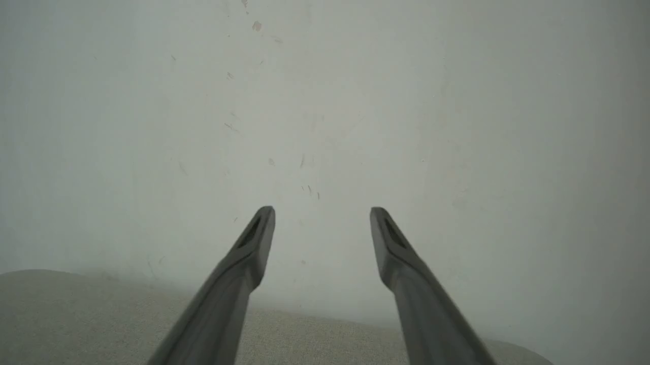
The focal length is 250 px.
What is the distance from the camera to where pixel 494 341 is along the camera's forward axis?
465mm

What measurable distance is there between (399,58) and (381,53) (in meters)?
0.030

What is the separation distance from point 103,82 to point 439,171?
0.700 meters

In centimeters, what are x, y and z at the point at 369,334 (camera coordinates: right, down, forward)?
(7.3, 21.5, 39.9)

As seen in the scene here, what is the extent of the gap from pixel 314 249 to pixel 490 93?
407 mm

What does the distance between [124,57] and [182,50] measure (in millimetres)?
140

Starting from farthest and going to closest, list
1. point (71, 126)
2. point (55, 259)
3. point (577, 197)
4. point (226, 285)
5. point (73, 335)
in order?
1. point (55, 259)
2. point (71, 126)
3. point (577, 197)
4. point (73, 335)
5. point (226, 285)

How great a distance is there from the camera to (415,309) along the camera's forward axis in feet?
0.223

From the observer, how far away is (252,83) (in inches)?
17.90

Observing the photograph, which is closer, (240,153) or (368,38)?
(368,38)

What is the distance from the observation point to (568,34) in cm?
34.2

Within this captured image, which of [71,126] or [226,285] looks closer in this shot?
[226,285]

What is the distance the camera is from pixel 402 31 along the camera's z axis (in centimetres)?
38.7

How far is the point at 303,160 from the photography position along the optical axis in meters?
0.472

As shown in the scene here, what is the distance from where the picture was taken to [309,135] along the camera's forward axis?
45.8cm

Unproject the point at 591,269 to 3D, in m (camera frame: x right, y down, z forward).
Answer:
(0.460, 0.120, 0.408)

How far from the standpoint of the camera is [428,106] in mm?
406

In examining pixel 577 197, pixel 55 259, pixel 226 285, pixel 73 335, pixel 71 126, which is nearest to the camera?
pixel 226 285

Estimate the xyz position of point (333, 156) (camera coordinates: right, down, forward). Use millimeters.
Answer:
(17, -81, 459)

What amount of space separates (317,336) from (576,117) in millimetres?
519

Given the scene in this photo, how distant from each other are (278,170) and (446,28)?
1.185ft

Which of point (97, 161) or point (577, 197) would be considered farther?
point (97, 161)

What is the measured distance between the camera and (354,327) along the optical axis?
0.413 m
